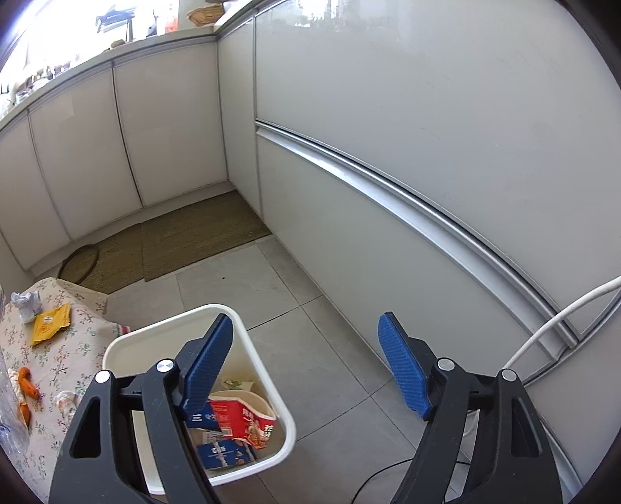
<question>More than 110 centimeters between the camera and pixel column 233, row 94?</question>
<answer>No</answer>
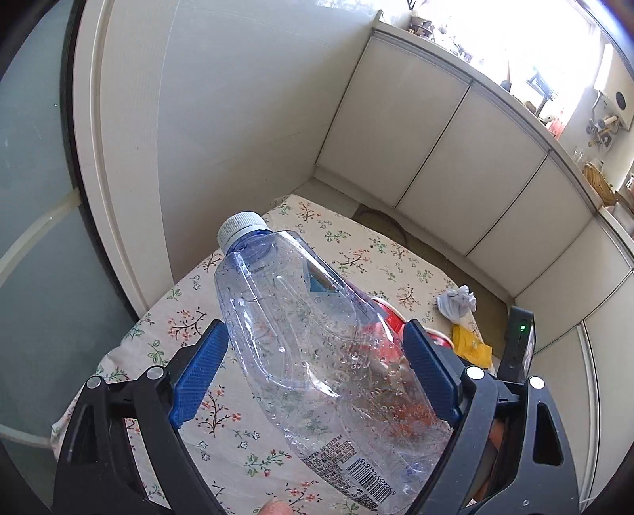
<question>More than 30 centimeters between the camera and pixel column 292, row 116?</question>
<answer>Yes</answer>
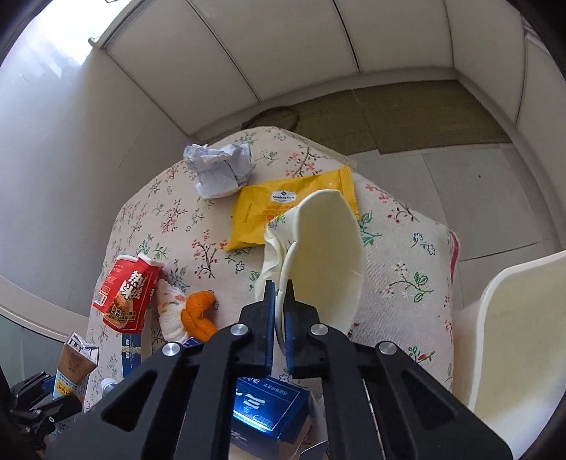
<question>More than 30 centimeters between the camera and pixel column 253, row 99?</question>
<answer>Yes</answer>
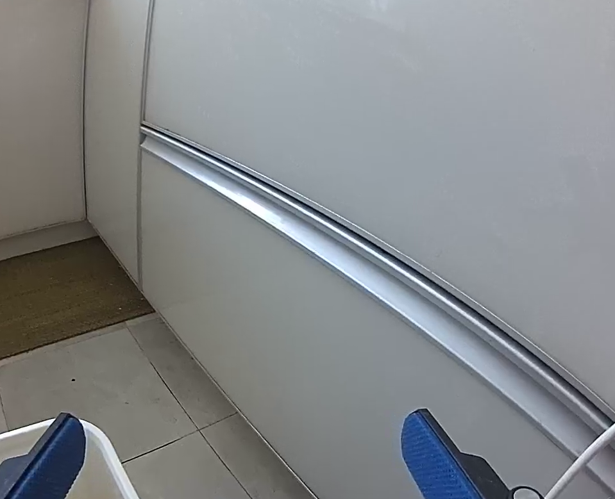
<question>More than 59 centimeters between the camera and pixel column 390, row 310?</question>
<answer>No</answer>
